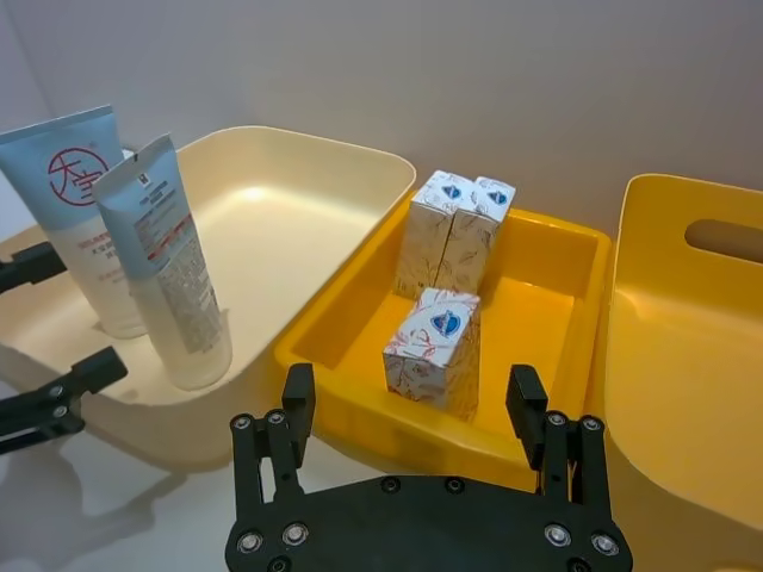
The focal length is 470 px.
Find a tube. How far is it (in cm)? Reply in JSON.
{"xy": [54, 160], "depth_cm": 29.5}
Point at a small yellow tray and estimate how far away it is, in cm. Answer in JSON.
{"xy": [544, 279], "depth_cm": 43.5}
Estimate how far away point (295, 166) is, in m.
0.536
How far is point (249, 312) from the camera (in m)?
0.412
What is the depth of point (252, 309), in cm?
41.6
